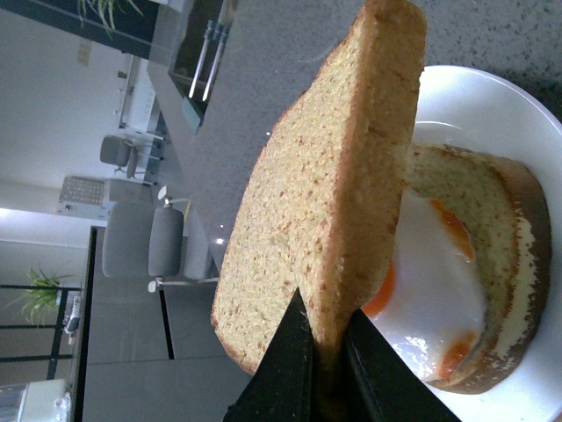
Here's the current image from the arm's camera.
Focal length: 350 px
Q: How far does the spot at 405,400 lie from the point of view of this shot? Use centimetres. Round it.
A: roughly 6 cm
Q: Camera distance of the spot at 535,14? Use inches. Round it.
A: roughly 7 in
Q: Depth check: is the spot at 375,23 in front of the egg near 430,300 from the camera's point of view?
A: yes
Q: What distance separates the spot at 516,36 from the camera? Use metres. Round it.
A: roughly 0.18 m
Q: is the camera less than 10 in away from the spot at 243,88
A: no
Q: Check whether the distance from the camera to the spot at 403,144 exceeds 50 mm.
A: yes
